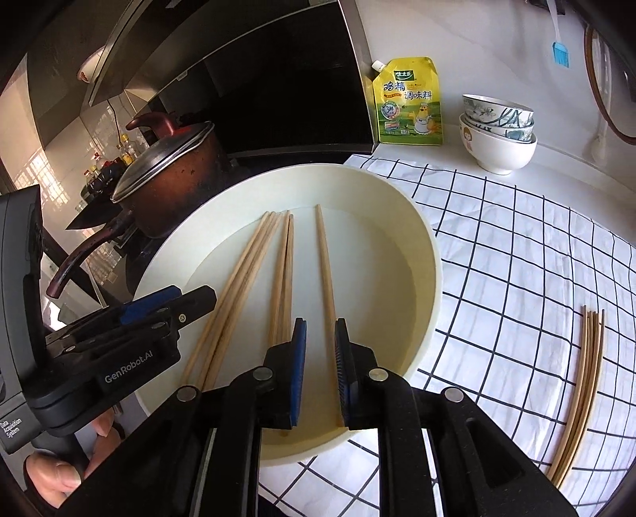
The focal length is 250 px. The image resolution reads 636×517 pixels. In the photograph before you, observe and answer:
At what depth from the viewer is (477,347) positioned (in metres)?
0.169

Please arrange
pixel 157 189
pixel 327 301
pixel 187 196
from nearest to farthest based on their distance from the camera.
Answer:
pixel 327 301 → pixel 157 189 → pixel 187 196

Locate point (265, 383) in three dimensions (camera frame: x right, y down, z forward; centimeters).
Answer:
(-1.8, 3.6, 7.2)

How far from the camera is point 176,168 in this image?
0.237 m

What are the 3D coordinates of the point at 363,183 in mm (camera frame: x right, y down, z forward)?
(43, -85, 225)

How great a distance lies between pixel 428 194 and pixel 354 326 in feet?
0.693

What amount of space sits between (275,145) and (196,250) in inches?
13.62

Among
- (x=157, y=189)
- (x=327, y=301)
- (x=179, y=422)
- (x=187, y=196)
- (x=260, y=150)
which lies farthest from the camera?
(x=260, y=150)

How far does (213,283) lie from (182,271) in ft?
0.168

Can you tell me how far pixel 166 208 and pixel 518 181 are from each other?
1.678 ft

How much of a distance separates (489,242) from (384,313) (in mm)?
157

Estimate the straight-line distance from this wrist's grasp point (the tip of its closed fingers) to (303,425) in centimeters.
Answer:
7.6

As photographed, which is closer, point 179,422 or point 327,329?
point 179,422

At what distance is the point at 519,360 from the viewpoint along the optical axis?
14.7 centimetres

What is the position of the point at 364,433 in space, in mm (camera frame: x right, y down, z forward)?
(34, 124, 155)

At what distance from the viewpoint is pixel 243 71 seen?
35.3 cm

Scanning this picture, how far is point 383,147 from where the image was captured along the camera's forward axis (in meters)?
0.404

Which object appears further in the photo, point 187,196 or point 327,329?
point 187,196

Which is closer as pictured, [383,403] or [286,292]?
[383,403]

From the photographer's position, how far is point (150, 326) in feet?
0.305

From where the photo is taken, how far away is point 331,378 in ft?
0.549

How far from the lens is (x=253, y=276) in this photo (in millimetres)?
246

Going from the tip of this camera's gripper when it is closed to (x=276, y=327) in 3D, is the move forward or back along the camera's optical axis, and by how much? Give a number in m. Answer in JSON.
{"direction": "forward", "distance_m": 0.073}

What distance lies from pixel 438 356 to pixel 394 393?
13.7 centimetres

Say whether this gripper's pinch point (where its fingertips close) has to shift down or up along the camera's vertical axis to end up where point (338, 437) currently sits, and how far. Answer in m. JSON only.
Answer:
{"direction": "down", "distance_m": 0.041}

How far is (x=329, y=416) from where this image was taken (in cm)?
14.9

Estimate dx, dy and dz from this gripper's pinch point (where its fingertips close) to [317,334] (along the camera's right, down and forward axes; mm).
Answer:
(-3, 14, 63)
